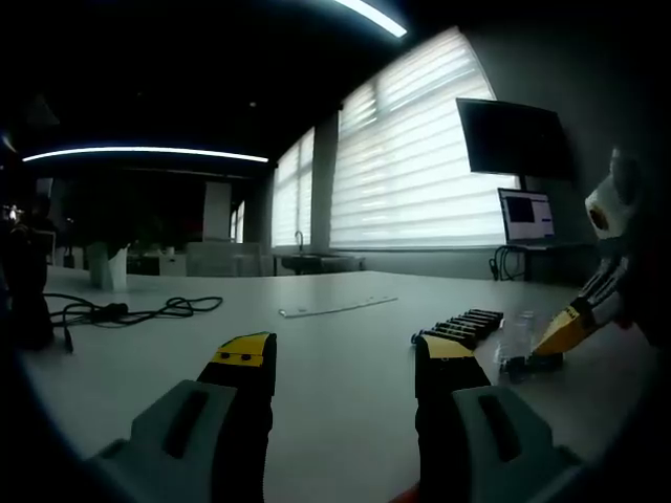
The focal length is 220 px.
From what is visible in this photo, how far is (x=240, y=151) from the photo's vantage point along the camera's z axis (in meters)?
3.811

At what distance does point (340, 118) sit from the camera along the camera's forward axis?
241.5 cm

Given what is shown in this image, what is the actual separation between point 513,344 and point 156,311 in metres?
0.565

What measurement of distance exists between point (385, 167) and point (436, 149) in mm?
519

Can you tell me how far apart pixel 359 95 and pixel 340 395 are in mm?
2678

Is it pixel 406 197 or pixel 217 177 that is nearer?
pixel 406 197

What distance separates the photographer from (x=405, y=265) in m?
1.589

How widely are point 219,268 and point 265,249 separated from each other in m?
3.339

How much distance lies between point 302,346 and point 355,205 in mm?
1917

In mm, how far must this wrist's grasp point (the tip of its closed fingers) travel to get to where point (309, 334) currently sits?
211

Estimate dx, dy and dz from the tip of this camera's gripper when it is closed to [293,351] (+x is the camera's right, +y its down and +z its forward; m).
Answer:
(-0.056, 0.082, 0.125)

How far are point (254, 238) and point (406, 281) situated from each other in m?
4.627

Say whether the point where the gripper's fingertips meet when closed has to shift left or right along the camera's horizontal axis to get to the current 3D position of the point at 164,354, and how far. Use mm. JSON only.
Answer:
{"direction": "left", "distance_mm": 206}

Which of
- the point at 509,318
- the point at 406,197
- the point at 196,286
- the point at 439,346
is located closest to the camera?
the point at 439,346

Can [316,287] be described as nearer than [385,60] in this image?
Yes

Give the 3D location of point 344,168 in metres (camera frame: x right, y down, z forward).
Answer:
(0.046, -0.812, 2.282)

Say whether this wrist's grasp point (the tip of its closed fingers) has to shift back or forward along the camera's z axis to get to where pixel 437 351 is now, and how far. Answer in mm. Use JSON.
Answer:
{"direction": "back", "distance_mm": 41}

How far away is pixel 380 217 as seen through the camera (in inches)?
72.43

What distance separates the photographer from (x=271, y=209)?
4.226m

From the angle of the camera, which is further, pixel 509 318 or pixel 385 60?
pixel 385 60

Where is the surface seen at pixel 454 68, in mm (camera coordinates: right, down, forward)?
(892, -1370, 1153)

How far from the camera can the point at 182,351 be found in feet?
0.651

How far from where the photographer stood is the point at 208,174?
411.4cm

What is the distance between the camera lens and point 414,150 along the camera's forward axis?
1.547 meters

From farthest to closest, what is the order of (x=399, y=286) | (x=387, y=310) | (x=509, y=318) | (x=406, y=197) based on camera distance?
(x=406, y=197) → (x=399, y=286) → (x=387, y=310) → (x=509, y=318)

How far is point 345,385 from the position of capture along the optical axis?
0.582 feet

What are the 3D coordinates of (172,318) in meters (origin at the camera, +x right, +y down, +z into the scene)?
(-0.300, 0.132, 0.299)
